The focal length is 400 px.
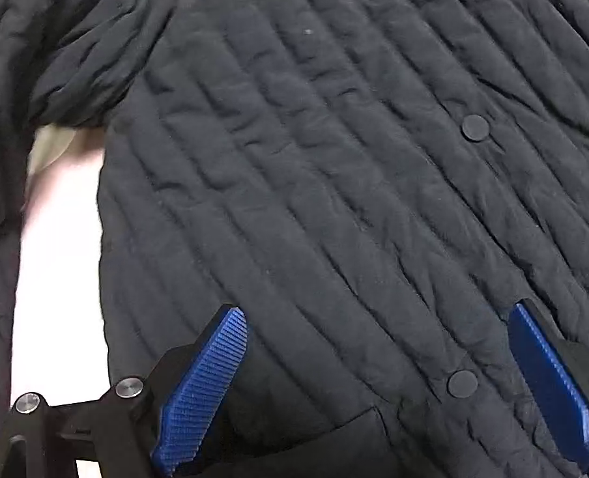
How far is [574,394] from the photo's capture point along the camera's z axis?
0.062 m

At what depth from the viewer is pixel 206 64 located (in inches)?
7.92

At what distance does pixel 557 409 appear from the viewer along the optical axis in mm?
69

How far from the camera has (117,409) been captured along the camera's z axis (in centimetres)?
7.2
